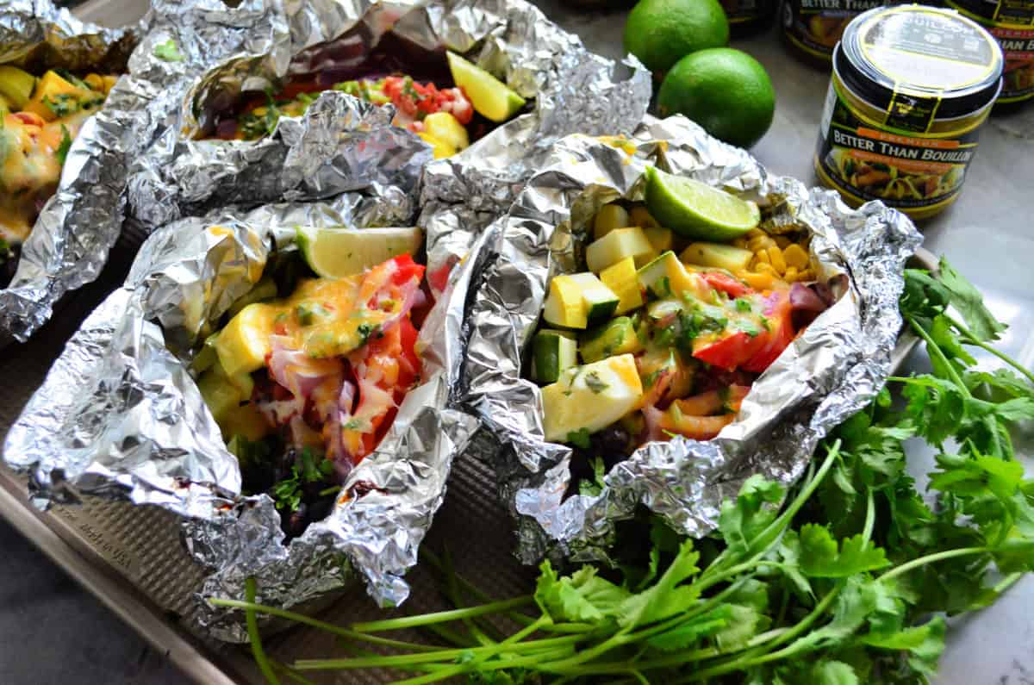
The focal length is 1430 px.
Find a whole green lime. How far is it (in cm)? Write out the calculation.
Position in the image: (720, 94)
Edge pixels: (666, 76), (775, 114)
Size in the image = √((775 - 666)² + (114 - 76)²) = 115 px
Actual size ≈ 5.2 cm
Distance from the camera = focal length × actual size / size in the image = 1430 × 5.2 / 115 = 64.7 cm
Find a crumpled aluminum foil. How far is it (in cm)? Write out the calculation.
Position in the image: (182, 447)
Edge pixels: (71, 339), (430, 518)
Size in the image = √((430 - 71)² + (518 - 339)²) = 401 px
Actual size ≈ 13.8 cm
Distance from the camera = focal length × actual size / size in the image = 1430 × 13.8 / 401 = 49.2 cm
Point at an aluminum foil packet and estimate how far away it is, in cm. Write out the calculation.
Position in the image: (771, 400)
Edge pixels: (480, 443), (908, 220)
Size in the image = √((908 - 480)² + (443 - 220)²) = 483 px
Actual size ≈ 17.3 cm
Distance from the camera = focal length × actual size / size in the image = 1430 × 17.3 / 483 = 51.2 cm
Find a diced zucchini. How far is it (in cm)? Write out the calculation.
Position in the image: (590, 397)
Edge pixels: (543, 422), (637, 372)
Size in the image = √((637 - 543)² + (422 - 372)²) = 106 px
Actual size ≈ 3.8 cm
Distance from the camera = focal length × actual size / size in the image = 1430 × 3.8 / 106 = 51.3 cm
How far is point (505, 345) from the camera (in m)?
0.516
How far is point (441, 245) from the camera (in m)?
0.557
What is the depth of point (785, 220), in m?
0.561
